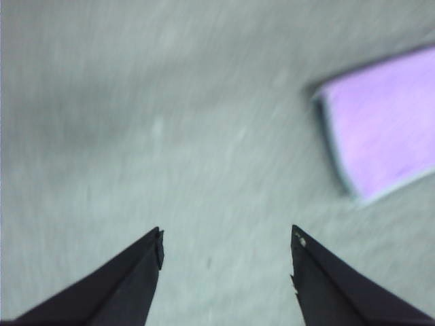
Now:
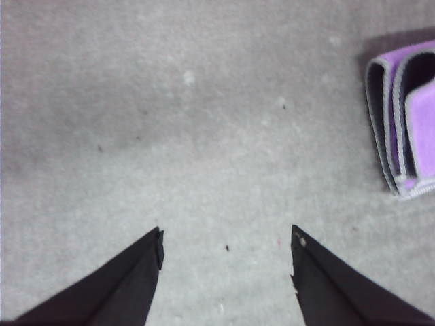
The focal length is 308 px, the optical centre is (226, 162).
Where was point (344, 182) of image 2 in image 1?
[306, 193]
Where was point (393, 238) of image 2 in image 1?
[355, 237]
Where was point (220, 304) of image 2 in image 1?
[209, 313]
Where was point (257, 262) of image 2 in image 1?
[237, 271]
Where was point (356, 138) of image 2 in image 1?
[312, 155]
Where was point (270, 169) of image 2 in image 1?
[240, 190]
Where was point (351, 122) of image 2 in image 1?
[306, 142]
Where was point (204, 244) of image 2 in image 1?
[189, 260]
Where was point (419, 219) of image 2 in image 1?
[377, 219]
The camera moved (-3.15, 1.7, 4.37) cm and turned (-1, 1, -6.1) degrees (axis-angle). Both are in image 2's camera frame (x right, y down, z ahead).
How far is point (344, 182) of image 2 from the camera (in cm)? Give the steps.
Same point in image 1: (306, 193)
Lens distortion: small
Without the rotation = (306, 193) rotated by (1, -1, 6.1) degrees = (297, 195)
Disparity in x = 297 − 344 = -47 px
Pixels from centre = 297 − 226 = 71 px
Depth = (focal length × move right − pixels from centre × move ahead) / disparity = (308 × (-3.15) − 71 × 4.37) / (-47) = (-970.2 − 310.27) / (-47) = -1280.47 / (-47) = 27.2 cm
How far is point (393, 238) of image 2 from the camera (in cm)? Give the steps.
Same point in image 1: (355, 237)
Lens distortion: small
Without the rotation = (355, 237) rotated by (1, -1, 6.1) degrees = (340, 244)
Disparity in x = 340 − 393 = -53 px
Pixels from centre = 340 − 226 = 114 px
Depth = (focal length × move right − pixels from centre × move ahead) / disparity = (308 × (-3.15) − 114 × 4.37) / (-53) = (-970.2 − 498.18) / (-53) = -1468.38 / (-53) = 27.7 cm
